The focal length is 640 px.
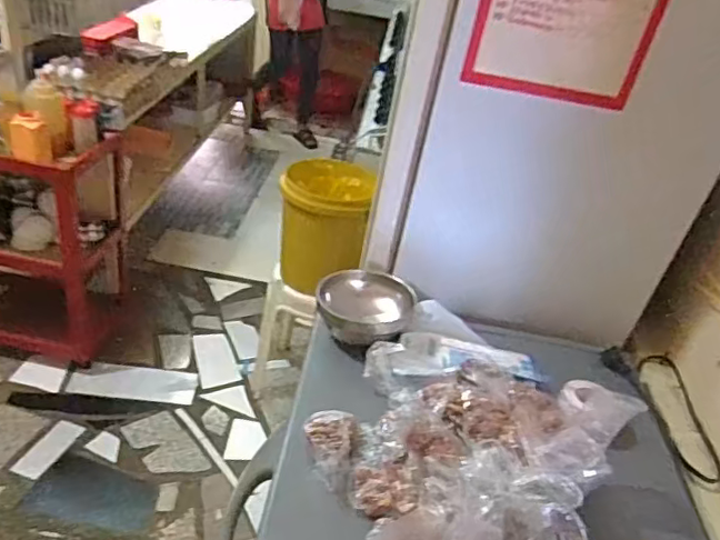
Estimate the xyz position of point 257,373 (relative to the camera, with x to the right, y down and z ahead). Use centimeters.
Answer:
(-35.3, 36.5, 211.4)

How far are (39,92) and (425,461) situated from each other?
5.485 feet

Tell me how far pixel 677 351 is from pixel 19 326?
2.036 m

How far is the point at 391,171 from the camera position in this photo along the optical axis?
3.576 feet

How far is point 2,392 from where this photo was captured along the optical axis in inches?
77.53

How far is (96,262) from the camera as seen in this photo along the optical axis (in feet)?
7.158

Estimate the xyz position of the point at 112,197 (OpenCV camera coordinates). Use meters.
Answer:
(-0.859, -0.233, 2.225)

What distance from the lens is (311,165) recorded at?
6.720ft

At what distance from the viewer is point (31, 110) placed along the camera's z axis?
181.8 centimetres

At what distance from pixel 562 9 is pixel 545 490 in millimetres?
660

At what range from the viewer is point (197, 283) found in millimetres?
2757

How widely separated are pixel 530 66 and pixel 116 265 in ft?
5.770

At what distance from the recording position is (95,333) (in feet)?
7.236

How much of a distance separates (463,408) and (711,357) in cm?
52.6

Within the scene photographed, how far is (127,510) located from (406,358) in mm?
1095

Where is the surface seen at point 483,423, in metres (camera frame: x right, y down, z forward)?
(0.142, 0.182, 0.720)

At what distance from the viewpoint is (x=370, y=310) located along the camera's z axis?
3.361 ft

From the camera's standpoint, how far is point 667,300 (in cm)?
115.5
